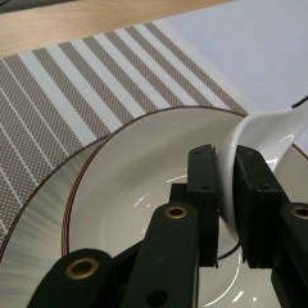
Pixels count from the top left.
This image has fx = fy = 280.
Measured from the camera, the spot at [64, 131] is 21.2 cm away.
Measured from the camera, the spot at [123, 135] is 12.6 cm away.
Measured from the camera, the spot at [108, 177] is 12.9 cm away.
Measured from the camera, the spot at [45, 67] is 24.5 cm away.
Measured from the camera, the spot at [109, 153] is 12.3 cm away.
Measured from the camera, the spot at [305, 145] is 22.7 cm away.
